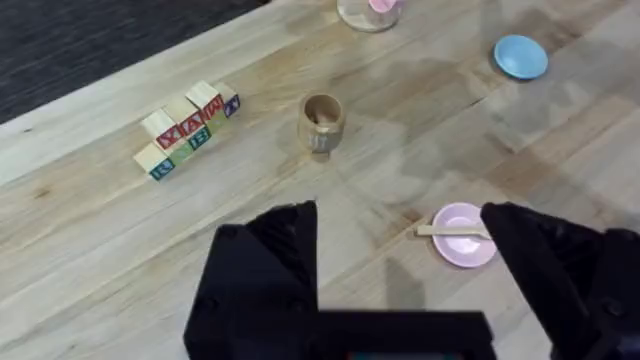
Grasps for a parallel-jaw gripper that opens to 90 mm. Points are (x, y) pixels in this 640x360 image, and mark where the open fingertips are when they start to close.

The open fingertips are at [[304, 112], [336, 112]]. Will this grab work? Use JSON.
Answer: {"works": false, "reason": "too_narrow"}

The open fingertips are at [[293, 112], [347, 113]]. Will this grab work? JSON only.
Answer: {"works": true}

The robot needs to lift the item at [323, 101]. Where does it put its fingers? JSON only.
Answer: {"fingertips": [[291, 121], [351, 127]]}

